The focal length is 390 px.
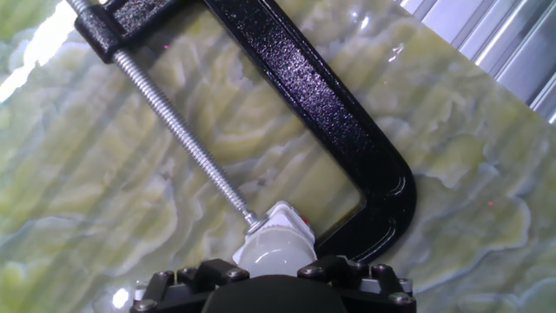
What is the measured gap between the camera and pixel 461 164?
33.1cm

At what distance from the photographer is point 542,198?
1.087 feet

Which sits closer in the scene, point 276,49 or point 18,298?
point 276,49

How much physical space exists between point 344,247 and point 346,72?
0.472 feet

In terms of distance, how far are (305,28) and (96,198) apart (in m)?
0.226

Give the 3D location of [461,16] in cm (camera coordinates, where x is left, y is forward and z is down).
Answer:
(-15.1, 32.8, -11.3)

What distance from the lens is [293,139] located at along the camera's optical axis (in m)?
0.331

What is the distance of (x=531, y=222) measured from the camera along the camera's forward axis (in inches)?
13.08

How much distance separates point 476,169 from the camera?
0.331 meters

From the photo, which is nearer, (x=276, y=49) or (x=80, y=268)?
(x=276, y=49)

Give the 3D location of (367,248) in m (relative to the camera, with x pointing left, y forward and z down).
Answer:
(-0.070, 0.318, 0.077)

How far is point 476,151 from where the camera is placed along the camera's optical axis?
330mm

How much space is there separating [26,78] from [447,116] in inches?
13.93

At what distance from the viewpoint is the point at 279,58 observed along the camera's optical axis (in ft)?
1.033

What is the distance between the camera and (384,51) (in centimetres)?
32.8

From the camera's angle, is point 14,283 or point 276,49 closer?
point 276,49

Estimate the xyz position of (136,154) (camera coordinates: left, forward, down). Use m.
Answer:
(0.121, 0.332, 0.001)

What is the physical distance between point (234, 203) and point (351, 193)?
0.099m

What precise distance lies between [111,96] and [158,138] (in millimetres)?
52

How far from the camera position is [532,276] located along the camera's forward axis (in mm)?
334

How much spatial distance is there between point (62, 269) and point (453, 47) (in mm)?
379
